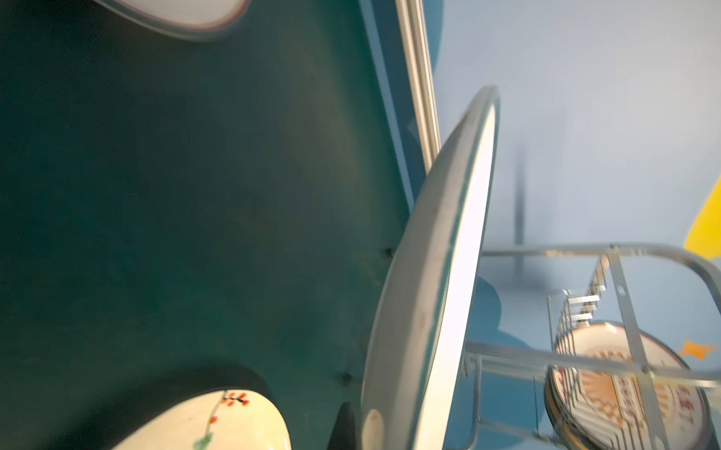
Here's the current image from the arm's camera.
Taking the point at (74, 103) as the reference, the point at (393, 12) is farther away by 27.2 centimetres.
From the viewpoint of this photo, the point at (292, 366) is 27.3 centimetres away.
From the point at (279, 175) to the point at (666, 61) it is 49.7 centimetres.
